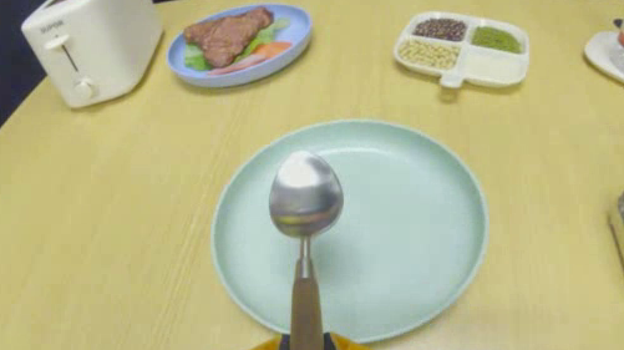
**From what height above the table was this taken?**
It's 27.2 cm up.

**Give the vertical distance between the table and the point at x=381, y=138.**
Its height is 1.9 cm.

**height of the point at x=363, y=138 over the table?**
Its height is 1.7 cm.

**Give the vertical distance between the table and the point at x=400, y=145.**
Its height is 1.8 cm.

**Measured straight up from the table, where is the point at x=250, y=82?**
It's 0.0 cm up.

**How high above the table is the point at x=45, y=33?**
Its height is 14.9 cm.

